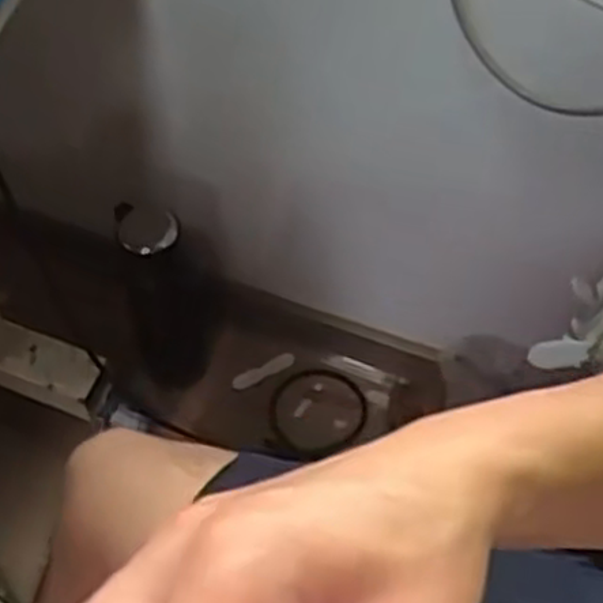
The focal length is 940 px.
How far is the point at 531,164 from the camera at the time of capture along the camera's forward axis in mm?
783

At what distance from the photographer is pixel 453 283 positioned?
1.02m

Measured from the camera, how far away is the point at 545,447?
29.2 cm

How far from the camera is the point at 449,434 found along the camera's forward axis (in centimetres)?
29.4

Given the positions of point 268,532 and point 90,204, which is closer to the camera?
point 268,532

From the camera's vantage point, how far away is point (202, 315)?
3.848 feet

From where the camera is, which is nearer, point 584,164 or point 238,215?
point 584,164

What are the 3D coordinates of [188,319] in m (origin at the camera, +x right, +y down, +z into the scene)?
(-0.141, 0.022, 1.168)

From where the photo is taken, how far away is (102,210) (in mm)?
1102

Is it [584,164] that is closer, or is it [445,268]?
[584,164]

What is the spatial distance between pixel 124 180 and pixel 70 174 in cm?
6.3

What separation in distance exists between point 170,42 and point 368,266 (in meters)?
0.34

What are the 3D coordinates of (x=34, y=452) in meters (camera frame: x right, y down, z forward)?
(-0.326, 0.185, 1.136)

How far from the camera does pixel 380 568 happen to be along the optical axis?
24.2cm

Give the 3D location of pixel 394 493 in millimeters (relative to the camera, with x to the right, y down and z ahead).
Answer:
(26, 53, 261)

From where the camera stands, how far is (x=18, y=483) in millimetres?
1125

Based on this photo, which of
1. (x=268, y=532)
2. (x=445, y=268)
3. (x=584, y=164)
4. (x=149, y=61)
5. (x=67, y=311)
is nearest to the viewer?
(x=268, y=532)

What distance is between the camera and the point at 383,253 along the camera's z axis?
1034 mm

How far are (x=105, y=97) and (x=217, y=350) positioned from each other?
37.7cm

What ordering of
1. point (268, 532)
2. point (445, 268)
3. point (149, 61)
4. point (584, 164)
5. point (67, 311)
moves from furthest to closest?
point (67, 311) > point (445, 268) > point (149, 61) > point (584, 164) > point (268, 532)

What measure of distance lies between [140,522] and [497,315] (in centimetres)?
56.8

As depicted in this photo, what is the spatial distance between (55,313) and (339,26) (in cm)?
54.5

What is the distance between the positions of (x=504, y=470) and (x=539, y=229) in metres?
0.62
